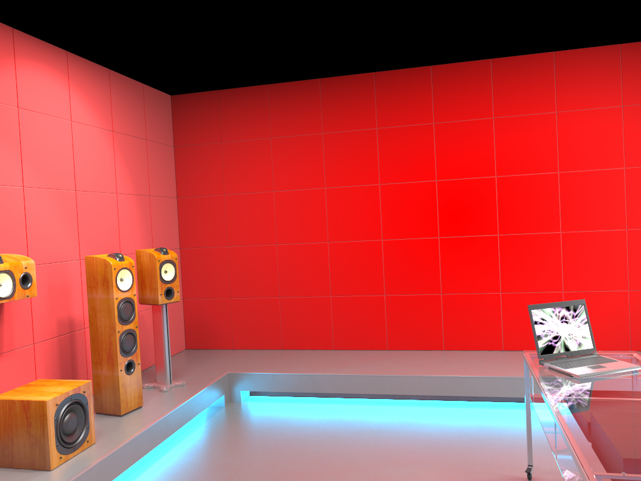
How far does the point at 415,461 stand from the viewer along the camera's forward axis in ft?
10.7

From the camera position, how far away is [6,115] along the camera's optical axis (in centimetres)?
340

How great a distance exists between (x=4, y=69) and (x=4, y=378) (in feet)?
6.14

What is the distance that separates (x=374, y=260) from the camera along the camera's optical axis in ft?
16.5

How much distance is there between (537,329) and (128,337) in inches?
98.6

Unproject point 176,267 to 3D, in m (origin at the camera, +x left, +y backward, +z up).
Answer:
(1.09, -4.21, -0.20)

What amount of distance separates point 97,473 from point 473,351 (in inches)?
125

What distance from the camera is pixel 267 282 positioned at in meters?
5.27

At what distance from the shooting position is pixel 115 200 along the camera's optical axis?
4460mm

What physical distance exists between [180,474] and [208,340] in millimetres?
2232

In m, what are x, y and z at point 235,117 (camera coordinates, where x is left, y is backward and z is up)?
(0.81, -5.28, 1.17)

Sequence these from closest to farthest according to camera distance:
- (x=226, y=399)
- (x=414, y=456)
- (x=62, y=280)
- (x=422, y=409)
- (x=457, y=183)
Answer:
1. (x=414, y=456)
2. (x=62, y=280)
3. (x=422, y=409)
4. (x=226, y=399)
5. (x=457, y=183)

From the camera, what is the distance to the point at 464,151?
4.80 m

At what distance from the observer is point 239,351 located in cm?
528

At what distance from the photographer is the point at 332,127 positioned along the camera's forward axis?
16.6 ft

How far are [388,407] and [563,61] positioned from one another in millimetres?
3143

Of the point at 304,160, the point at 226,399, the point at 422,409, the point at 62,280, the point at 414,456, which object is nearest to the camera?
the point at 414,456

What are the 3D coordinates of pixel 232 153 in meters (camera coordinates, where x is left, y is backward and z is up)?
(0.84, -5.30, 0.83)

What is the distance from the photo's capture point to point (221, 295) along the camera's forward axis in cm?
538

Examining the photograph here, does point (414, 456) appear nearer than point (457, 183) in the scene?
Yes

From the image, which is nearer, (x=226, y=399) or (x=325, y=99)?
(x=226, y=399)

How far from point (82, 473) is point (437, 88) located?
390 cm

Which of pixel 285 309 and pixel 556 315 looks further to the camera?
pixel 285 309
